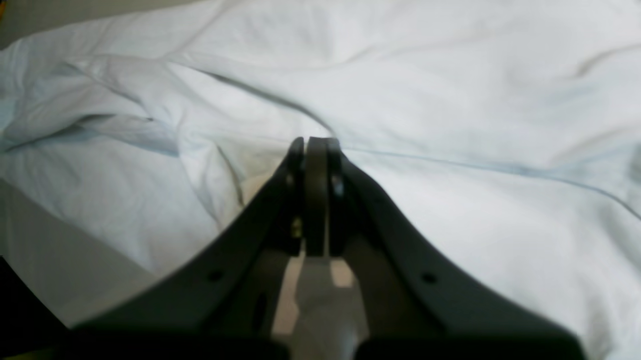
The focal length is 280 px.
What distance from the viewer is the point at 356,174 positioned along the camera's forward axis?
3.77 inches

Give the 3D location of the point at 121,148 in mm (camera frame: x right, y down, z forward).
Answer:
(-154, -25, 211)

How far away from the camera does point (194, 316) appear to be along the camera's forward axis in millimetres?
47

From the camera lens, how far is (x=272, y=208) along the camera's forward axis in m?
0.080

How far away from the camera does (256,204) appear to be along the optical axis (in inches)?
3.23

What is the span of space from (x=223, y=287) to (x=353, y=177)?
5.4 cm

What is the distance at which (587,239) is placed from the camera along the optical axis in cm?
10.9

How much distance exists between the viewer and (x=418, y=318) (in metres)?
0.052

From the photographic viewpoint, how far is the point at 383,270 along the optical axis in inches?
2.62

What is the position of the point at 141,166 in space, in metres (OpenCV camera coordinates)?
(-0.135, -0.010, 0.206)

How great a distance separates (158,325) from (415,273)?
1.93 inches

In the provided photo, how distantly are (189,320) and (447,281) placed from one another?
1.95 inches

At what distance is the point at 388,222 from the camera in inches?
2.90

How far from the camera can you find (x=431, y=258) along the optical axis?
0.206 feet

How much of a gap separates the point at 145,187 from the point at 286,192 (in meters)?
0.167

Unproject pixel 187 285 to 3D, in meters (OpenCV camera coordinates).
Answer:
(-0.027, 0.021, 0.054)

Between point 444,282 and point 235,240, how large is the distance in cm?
4.8
